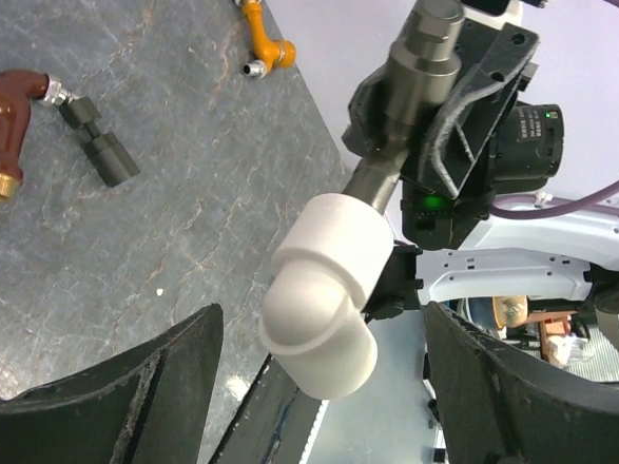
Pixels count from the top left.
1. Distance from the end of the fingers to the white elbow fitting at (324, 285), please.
2.3 cm
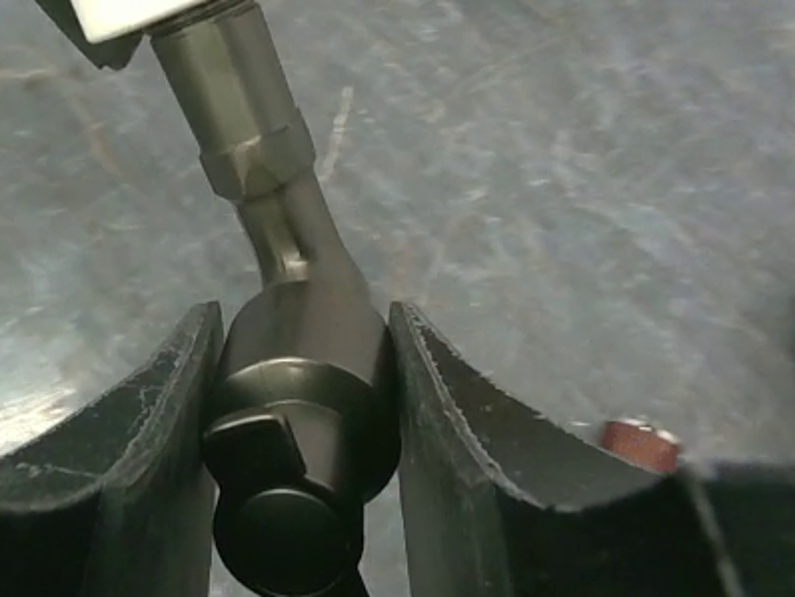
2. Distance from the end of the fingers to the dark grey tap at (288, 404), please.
3.6 cm
